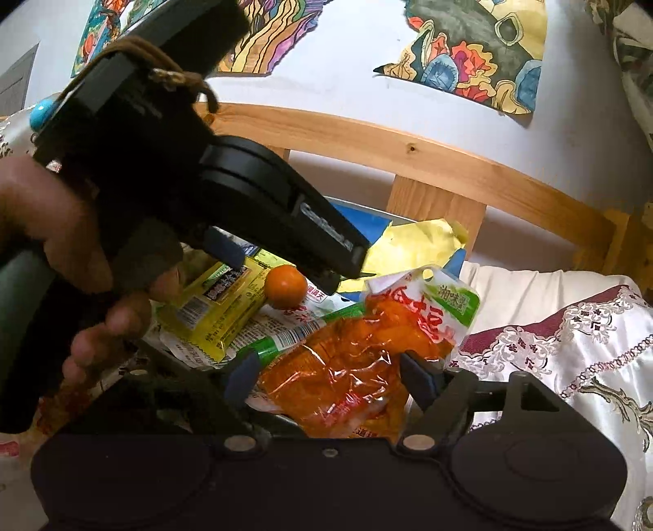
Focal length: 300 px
The picture puts the spot at pixel x=392, y=305 at a depth of 16.9 cm.
The range from the camera to the spot at pixel x=322, y=85 is 38.1 cm.
Taking depth into account, the spot at pixel x=307, y=224 and the spot at pixel x=392, y=305 are 7.8 cm apart.
Of the spot at pixel x=482, y=233 and the spot at pixel x=159, y=347, the more distant from the viewpoint is the spot at pixel x=482, y=233.
The z-distance from the camera to the spot at pixel x=355, y=83 is 37.0 cm.
Between the spot at pixel x=307, y=224 and the spot at pixel x=404, y=132, the one closer to the camera is the spot at pixel x=307, y=224.
Measured point to point, the spot at pixel x=355, y=83 and the spot at pixel x=482, y=233 are 27.2 cm apart.
